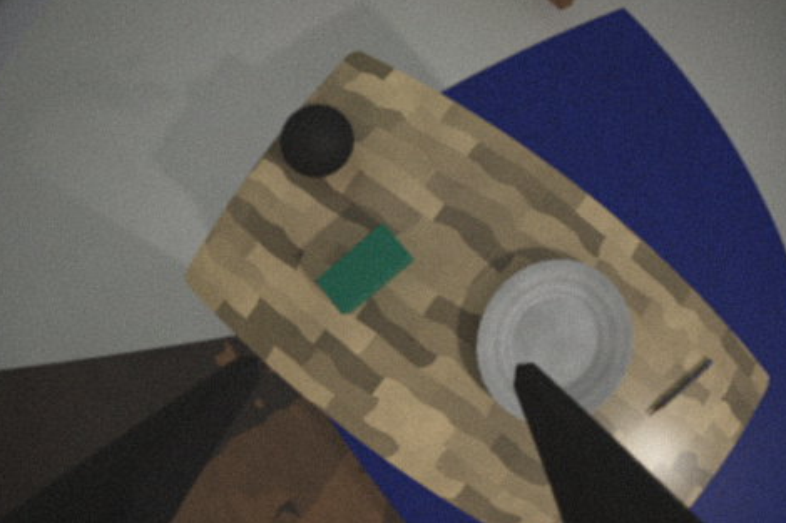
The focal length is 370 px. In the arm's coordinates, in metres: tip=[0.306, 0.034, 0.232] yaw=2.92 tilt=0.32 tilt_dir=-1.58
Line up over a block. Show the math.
Block: at (365, 269)
Spot straight below the gripper: (423, 323)
Error right in the image ~ -0.045 m
Error up in the image ~ 0.045 m
Image right, in the arm's axes = (cos(yaw), sin(yaw)) = (cos(2.92), sin(2.92)) = (-0.976, 0.220)
Image up, in the arm's axes = (-sin(yaw), cos(yaw)) = (-0.220, -0.976)
Move = error right * image right + error up * image up = -0.045 * (-0.976, 0.220) + 0.045 * (-0.220, -0.976) = (0.034, -0.054) m
Target = tip + move = (0.306, 0.034) + (0.034, -0.054) = (0.340, -0.020) m
Distance to move = sqrt(0.034**2 + (-0.054)**2) = 0.064 m
Lined up before moving (within 0.02 m)? 0.064 >= 0.02, so no
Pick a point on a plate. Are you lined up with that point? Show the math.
Plate: at (556, 333)
Spot straight below the gripper: (423, 323)
Error right in the image ~ 0.117 m
Error up in the image ~ -0.009 m
Image right, in the arm's axes = (cos(yaw), sin(yaw)) = (cos(2.92), sin(2.92)) = (-0.976, 0.220)
Image up, in the arm's axes = (-sin(yaw), cos(yaw)) = (-0.220, -0.976)
Move = error right * image right + error up * image up = 0.117 * (-0.976, 0.220) + (-0.009) * (-0.220, -0.976) = (-0.112, 0.035) m
Target = tip + move = (0.306, 0.034) + (-0.112, 0.035) = (0.194, 0.069) m
Distance to move = sqrt((-0.112)**2 + 0.035**2) = 0.117 m
Lined up (within 0.02 m)? 0.117 >= 0.02, so no
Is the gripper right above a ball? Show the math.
Ball: at (316, 141)
Spot straight below the gripper: (423, 323)
Error right in the image ~ -0.081 m
Error up in the image ~ 0.146 m
Image right, in the arm's axes = (cos(yaw), sin(yaw)) = (cos(2.92), sin(2.92)) = (-0.976, 0.220)
Image up, in the arm's axes = (-sin(yaw), cos(yaw)) = (-0.220, -0.976)
Move = error right * image right + error up * image up = -0.081 * (-0.976, 0.220) + 0.146 * (-0.220, -0.976) = (0.047, -0.160) m
Target = tip + move = (0.306, 0.034) + (0.047, -0.160) = (0.353, -0.126) m
Distance to move = sqrt(0.047**2 + (-0.160)**2) = 0.167 m
Lined up (within 0.02 m)? 0.167 >= 0.02, so no
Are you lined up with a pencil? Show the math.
Pencil: at (683, 386)
Spot straight below the gripper: (423, 323)
Error right in the image ~ 0.260 m
Error up in the image ~ -0.068 m
Image right, in the arm's axes = (cos(yaw), sin(yaw)) = (cos(2.92), sin(2.92)) = (-0.976, 0.220)
Image up, in the arm's axes = (-sin(yaw), cos(yaw)) = (-0.220, -0.976)
Move = error right * image right + error up * image up = 0.260 * (-0.976, 0.220) + (-0.068) * (-0.220, -0.976) = (-0.239, 0.124) m
Target = tip + move = (0.306, 0.034) + (-0.239, 0.124) = (0.067, 0.158) m
Distance to move = sqrt((-0.239)**2 + 0.124**2) = 0.269 m
Lined up (within 0.02 m)? 0.269 >= 0.02, so no
